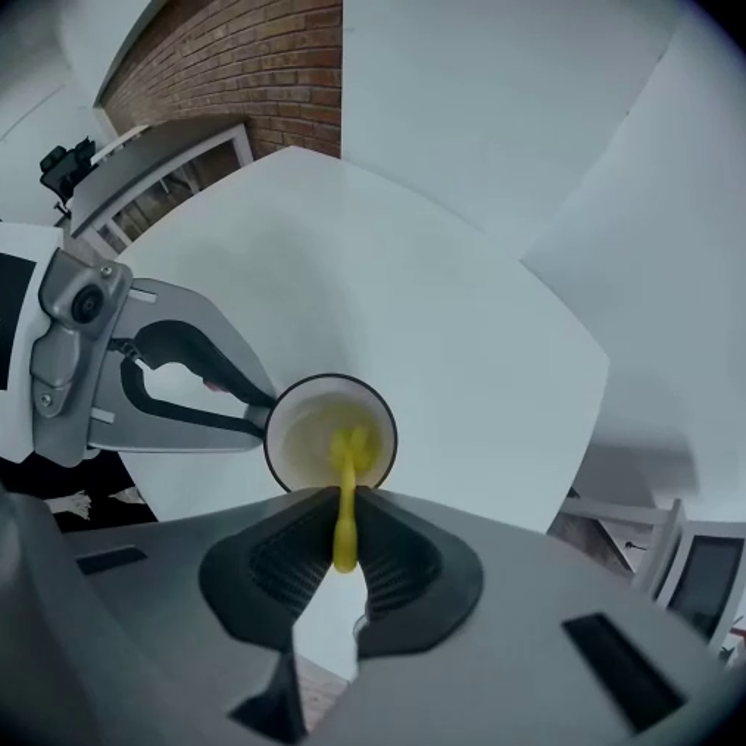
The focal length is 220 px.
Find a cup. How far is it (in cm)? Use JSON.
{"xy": [320, 406], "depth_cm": 14.2}
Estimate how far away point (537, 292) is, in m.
0.27
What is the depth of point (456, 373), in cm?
23.2
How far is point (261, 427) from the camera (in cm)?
13.9
